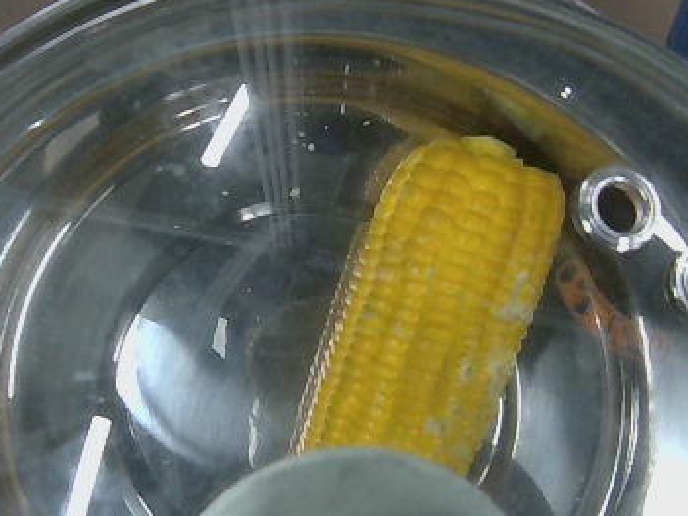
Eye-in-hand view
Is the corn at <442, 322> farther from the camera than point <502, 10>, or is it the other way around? the corn at <442, 322>
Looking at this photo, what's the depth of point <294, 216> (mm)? 273 mm
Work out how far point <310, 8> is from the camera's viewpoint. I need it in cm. 20 cm
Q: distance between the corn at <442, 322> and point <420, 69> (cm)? 6 cm
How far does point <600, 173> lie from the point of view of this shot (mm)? 217 mm
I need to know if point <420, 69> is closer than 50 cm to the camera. yes
